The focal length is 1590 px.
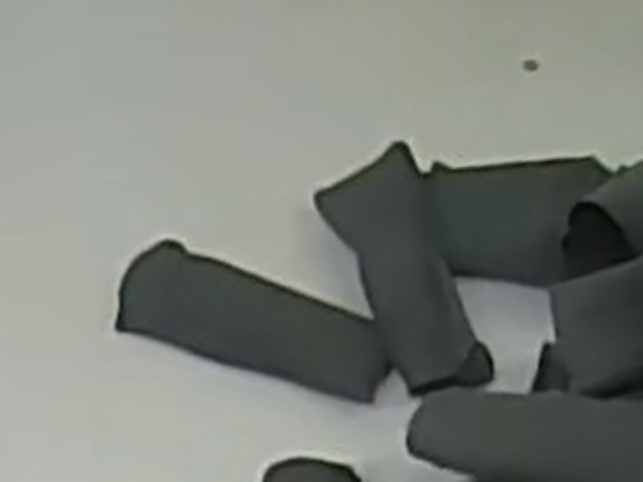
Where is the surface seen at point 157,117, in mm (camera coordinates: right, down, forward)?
(-68, -52, 681)

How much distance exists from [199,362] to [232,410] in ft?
0.096

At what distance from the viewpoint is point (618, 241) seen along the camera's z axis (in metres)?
0.545

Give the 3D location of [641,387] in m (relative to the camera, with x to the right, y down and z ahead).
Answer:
(0.094, 0.043, 0.461)

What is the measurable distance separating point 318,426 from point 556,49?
255 millimetres

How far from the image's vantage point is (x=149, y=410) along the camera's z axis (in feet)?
1.832

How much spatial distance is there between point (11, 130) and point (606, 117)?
0.819ft

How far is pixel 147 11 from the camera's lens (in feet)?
2.380

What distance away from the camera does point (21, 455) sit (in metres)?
0.550

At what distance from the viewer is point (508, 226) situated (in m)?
0.598

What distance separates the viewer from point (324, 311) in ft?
1.894

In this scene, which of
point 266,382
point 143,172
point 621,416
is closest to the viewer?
point 621,416

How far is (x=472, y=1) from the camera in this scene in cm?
74.2

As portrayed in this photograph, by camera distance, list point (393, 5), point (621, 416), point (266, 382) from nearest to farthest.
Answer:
1. point (621, 416)
2. point (266, 382)
3. point (393, 5)

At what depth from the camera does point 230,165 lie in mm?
660

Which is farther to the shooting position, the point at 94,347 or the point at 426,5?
the point at 426,5

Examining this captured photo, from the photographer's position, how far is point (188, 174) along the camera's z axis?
659 mm

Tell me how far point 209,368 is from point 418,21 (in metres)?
0.227

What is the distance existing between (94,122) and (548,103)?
193mm

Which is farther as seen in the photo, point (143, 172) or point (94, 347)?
point (143, 172)

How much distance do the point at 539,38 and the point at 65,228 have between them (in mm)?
233

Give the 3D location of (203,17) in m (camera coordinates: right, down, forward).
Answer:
(-0.052, -0.099, 0.720)
